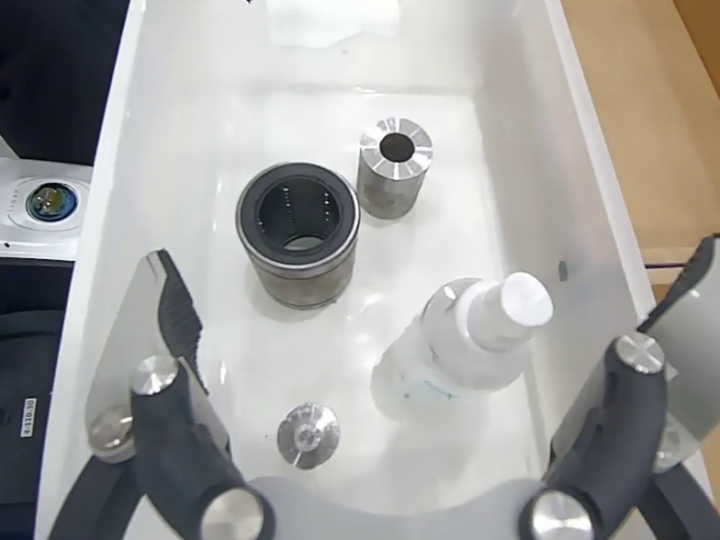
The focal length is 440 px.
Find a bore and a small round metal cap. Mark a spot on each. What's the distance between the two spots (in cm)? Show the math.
Bore: pixel (395, 163), depth ≈ 22.3 cm
Small round metal cap: pixel (307, 433), depth ≈ 17.3 cm
Offset across the image ≈ 11.8 cm
Depth offset = 22.3 - 17.3 = 5.0 cm
Total distance = √(offset across the image² + depth offset²) = √(11.8² + 5.0²) = 12.8 cm
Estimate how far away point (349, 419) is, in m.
0.219
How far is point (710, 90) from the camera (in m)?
0.355
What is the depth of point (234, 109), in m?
0.278
